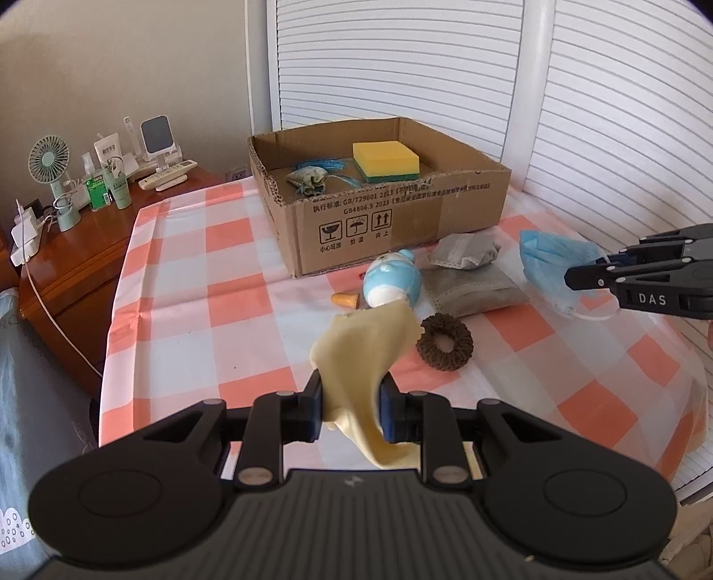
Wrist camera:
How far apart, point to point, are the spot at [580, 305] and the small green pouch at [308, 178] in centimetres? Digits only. 32.0
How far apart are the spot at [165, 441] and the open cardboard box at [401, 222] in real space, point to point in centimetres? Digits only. 26.5
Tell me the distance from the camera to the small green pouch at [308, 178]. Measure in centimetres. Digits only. 35.8
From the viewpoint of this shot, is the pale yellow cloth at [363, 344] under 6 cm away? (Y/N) N.
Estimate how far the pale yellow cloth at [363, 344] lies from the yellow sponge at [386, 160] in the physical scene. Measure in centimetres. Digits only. 31.2
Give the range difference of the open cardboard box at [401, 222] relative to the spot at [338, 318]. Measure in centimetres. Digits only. 14.8
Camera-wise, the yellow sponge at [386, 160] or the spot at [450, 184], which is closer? spot at [450, 184]
